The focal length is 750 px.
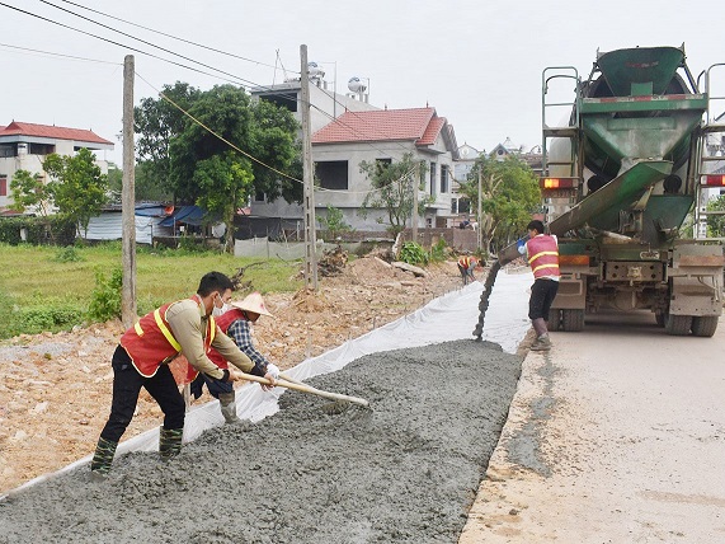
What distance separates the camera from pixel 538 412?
5.94 metres

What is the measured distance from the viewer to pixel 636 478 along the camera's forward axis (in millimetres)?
4384

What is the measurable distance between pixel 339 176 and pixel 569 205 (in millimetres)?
24651

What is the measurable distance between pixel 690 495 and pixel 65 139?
151 feet

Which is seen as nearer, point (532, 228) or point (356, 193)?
point (532, 228)

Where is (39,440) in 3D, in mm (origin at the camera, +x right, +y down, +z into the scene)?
(-2387, 1246, 5600)

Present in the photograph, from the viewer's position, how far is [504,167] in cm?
3636

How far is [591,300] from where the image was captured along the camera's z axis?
1035 cm

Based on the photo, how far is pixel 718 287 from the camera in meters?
9.51

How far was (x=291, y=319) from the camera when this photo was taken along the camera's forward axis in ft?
39.7

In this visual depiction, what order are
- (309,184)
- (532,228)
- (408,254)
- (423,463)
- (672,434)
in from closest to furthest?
(423,463) → (672,434) → (532,228) → (309,184) → (408,254)

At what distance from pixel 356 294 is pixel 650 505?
40.4 feet

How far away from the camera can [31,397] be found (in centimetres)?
670

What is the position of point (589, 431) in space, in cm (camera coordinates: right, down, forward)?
(165, 116, 539)

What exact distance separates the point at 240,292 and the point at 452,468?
11.5 m

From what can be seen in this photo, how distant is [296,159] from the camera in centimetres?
3140

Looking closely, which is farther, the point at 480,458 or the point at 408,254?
the point at 408,254

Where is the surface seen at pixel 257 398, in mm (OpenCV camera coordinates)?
(-902, 1082, 6428)

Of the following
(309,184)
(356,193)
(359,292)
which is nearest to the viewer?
(309,184)

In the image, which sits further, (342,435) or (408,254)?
(408,254)

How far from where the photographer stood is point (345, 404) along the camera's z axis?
5556mm

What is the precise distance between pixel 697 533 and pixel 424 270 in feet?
65.3

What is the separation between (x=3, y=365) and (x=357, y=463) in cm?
491
